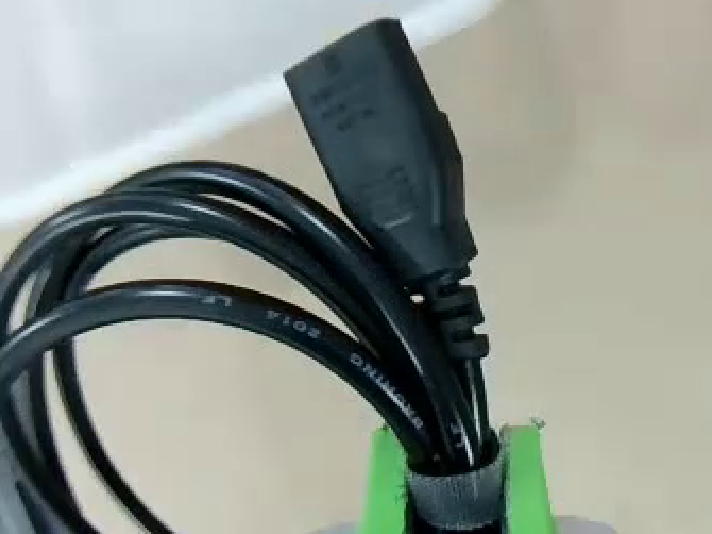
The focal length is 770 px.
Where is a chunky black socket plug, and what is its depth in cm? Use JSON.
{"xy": [387, 149], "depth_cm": 12.0}
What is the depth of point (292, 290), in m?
0.460
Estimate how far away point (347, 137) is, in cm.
12.1
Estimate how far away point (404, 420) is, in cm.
13.0
